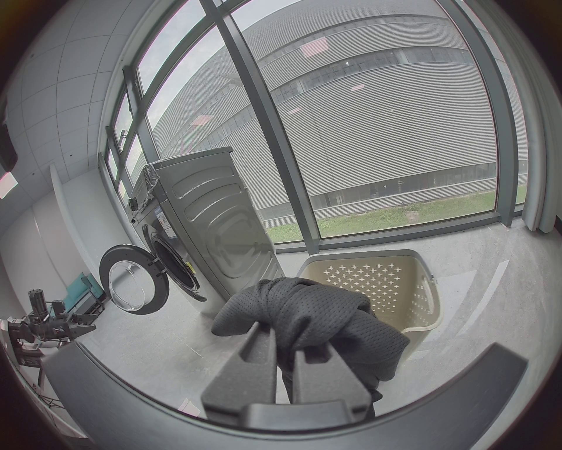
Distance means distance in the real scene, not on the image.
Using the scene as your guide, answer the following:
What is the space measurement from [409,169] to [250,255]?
1016mm

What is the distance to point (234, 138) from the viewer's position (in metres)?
1.005

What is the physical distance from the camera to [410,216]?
82.4 centimetres

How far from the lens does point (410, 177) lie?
72.6 centimetres

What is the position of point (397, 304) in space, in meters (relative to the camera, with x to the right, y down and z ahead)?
(0.432, 0.296, 0.436)

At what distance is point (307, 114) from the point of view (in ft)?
2.571

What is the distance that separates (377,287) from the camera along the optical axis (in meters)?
0.455

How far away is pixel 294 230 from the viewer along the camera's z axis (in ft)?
3.991

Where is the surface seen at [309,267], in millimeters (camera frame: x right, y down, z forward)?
(97, 148, 511)

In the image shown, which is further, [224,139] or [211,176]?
[224,139]

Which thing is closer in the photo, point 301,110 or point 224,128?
point 301,110

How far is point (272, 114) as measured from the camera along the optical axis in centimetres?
77.2

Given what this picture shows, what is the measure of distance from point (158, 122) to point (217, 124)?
0.929m

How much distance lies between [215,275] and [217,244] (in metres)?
0.110

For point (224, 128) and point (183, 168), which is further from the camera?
point (224, 128)

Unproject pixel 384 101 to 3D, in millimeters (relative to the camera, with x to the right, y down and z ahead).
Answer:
(569, -675, 588)

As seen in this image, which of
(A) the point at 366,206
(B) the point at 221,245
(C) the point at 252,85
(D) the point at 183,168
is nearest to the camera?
(D) the point at 183,168

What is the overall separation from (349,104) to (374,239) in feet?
2.762

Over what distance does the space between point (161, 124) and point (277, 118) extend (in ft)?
4.522

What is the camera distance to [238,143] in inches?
39.98

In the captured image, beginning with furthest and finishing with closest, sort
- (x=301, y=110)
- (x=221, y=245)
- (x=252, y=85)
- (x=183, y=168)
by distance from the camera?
(x=301, y=110), (x=252, y=85), (x=221, y=245), (x=183, y=168)

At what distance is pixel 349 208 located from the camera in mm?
978

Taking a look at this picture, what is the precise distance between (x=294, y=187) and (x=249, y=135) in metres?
0.497
